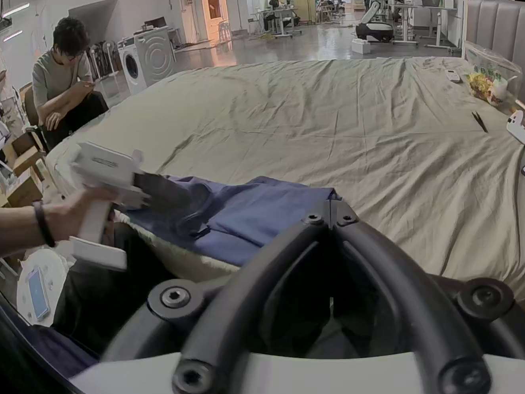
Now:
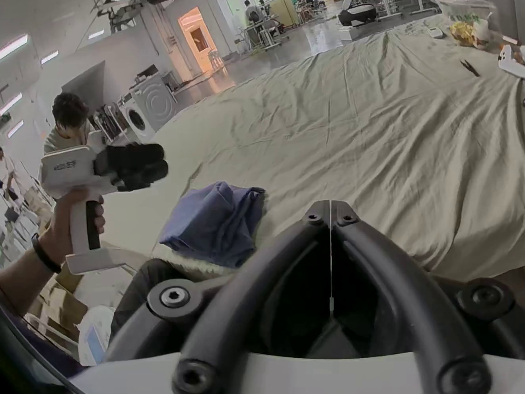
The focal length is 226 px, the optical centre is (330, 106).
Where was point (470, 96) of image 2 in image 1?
[475, 149]
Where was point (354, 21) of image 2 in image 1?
[369, 36]
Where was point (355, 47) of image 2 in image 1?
[371, 65]
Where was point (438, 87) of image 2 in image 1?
[447, 131]
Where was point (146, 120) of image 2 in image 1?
[141, 69]
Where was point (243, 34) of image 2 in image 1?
[258, 15]
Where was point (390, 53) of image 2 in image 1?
[405, 82]
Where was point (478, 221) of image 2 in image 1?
[463, 268]
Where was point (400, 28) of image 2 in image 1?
[418, 59]
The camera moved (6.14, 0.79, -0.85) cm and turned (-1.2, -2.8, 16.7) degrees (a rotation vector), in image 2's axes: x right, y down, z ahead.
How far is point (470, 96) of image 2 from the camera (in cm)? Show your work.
In image 1: (475, 149)
Lens distortion: too large to triangulate
Depth ≈ 45.4 cm
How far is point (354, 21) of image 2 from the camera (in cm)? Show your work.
In image 1: (369, 36)
Lens distortion: small
Corrected for the turn = (369, 36) rotated by (1.2, 2.8, -16.7) degrees = (358, 20)
Parallax in x = 358 - 354 = 4 px, too small to triangulate
Depth ≈ 399.1 cm
